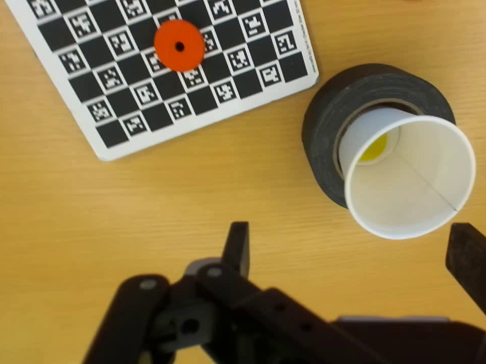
For it to be horizontally centred in the picture, the checkered board @ column 137, row 104 would have to travel to the right.
The vertical direction in the picture that takes the checkered board @ column 137, row 104 to the white cup is down.
Horizontal move in the image needed to bring the checkered board @ column 137, row 104 to the white cup: right.
For the orange disc to get to the white cup, it must be dragged across the image to the right.
Toward the checkered board @ column 137, row 104, the orange disc must move in the image in this vertical direction: down.
